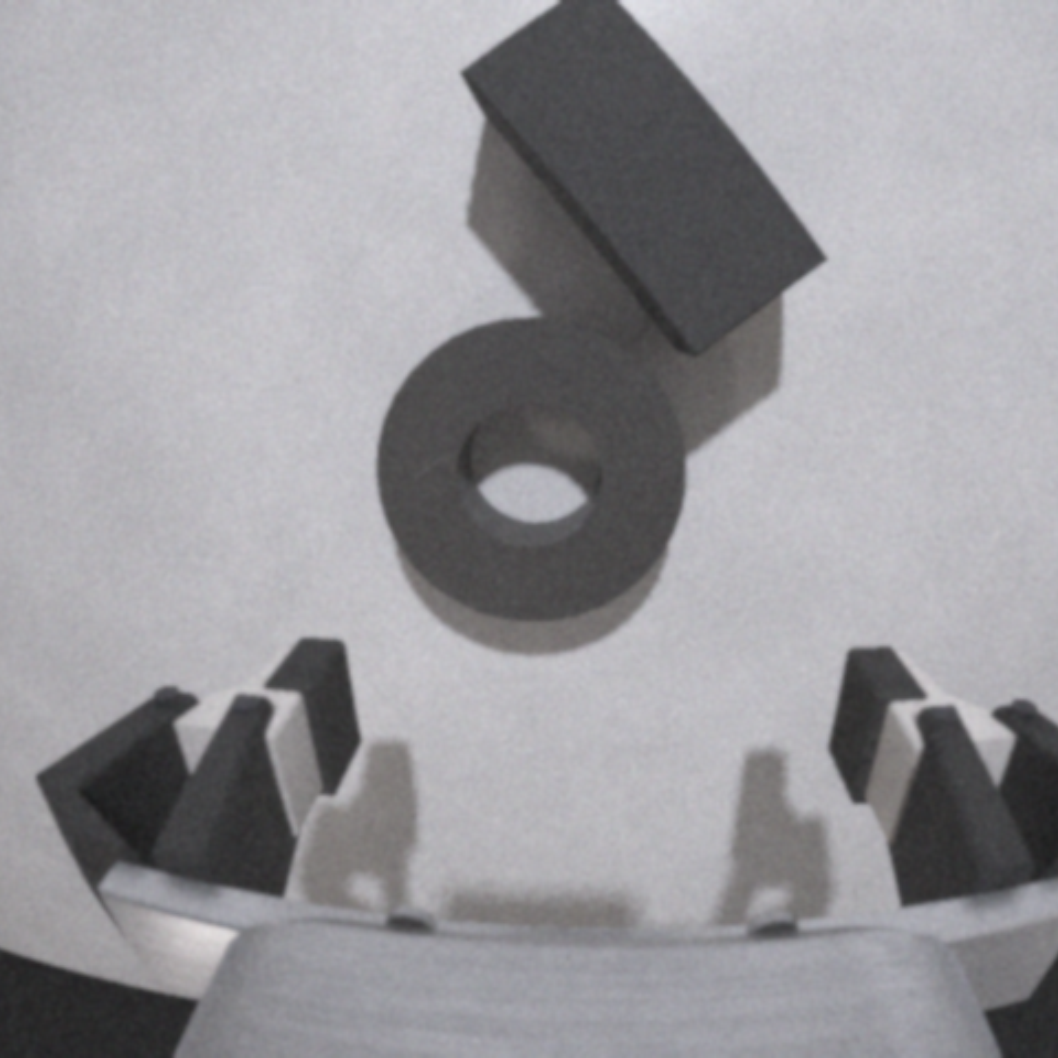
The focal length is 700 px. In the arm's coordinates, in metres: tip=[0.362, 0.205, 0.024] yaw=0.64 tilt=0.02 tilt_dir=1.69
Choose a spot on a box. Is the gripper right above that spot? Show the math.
Box: at (644, 168)
Spot straight below the gripper: (594, 609)
Offset right in the image ≈ 0.008 m
Offset up in the image ≈ 0.095 m
Image right, in the arm's axes = (cos(yaw), sin(yaw)) = (cos(0.64), sin(0.64)) = (0.802, 0.597)
Image up, in the arm's axes = (-sin(yaw), cos(yaw)) = (-0.597, 0.802)
Move = offset right × image right + offset up × image up = 0.008 × (0.802, 0.597) + 0.095 × (-0.597, 0.802) = (-0.050, 0.081) m
New position = tip + move = (0.362, 0.205) + (-0.050, 0.081) = (0.312, 0.286) m
Distance to move = √((-0.050)² + 0.081²) = 0.095 m
Lined up (within 0.02 m)? 0.095 ≥ 0.02, so no
